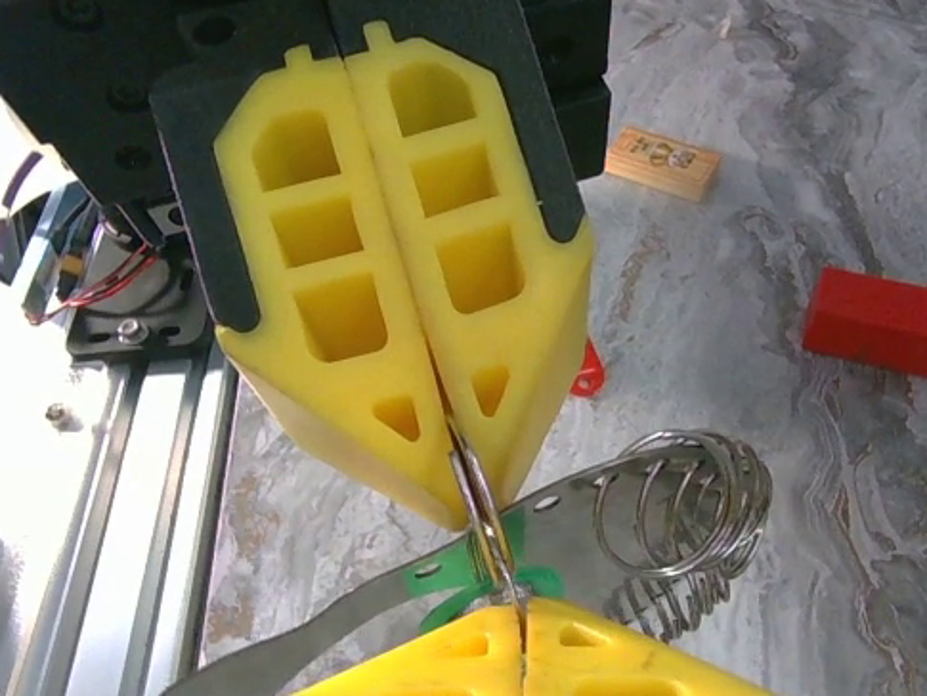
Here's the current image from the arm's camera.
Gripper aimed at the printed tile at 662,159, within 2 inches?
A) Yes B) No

B) No

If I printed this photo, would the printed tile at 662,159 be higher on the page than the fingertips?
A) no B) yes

B) yes

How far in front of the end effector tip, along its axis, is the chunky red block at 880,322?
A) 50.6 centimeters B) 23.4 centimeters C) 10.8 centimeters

B) 23.4 centimeters

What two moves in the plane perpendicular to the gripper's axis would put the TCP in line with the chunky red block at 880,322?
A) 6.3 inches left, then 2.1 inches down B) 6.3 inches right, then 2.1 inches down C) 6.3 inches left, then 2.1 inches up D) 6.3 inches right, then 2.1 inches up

B) 6.3 inches right, then 2.1 inches down

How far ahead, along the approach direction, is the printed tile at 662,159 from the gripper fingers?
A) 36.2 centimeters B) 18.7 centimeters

A) 36.2 centimeters

